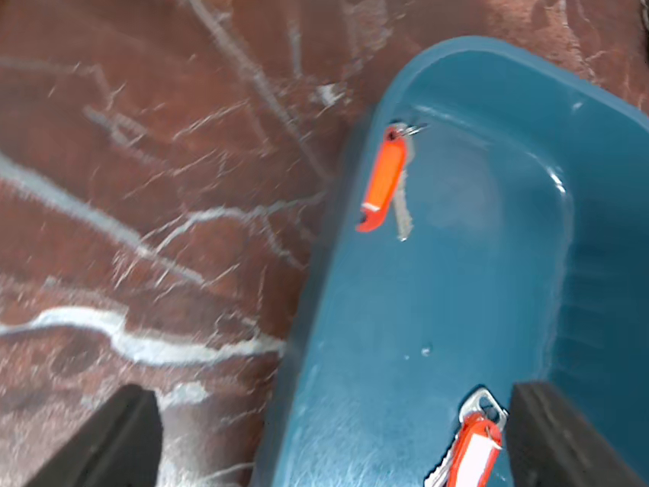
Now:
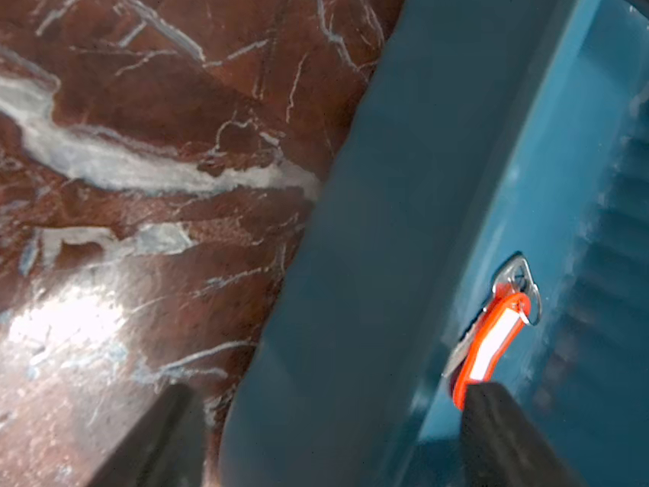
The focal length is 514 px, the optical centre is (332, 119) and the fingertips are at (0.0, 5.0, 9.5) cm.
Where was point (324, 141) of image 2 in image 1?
[286, 317]
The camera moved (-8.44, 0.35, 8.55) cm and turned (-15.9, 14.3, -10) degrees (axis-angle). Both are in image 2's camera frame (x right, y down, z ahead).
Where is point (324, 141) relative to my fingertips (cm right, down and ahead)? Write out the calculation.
In image 1: (286, 317)
Lens distortion: small
With the camera's turn undone = (286, 317) rotated by (15.9, -14.3, 10) degrees = (136, 151)
Shift in x = 136 - 324 = -188 px
Pixels from centre = 136 - 332 = -196 px
Depth = (focal length * move right - pixels from centre * move ahead) / shift = (514 * (-8.44) - (-196) * 8.55) / (-188) = (-4338.16 - (-1675.8)) / (-188) = -2662.36 / (-188) = 14.2 cm
Right of the camera = (x - centre x) * depth / focal length = (324 - 332) * 14.2 / 514 = -0.2 cm
Down from the camera = (y - centre y) * depth / focal length = (141 - 119) * 14.2 / 514 = 0.6 cm
From the fingertips = (right, down, depth) - fingertips = (-0.2, 0.6, 14.2) - (0.0, 5.0, 9.5) = (-0.2, -4.4, 4.7) cm
Between the fingers? no
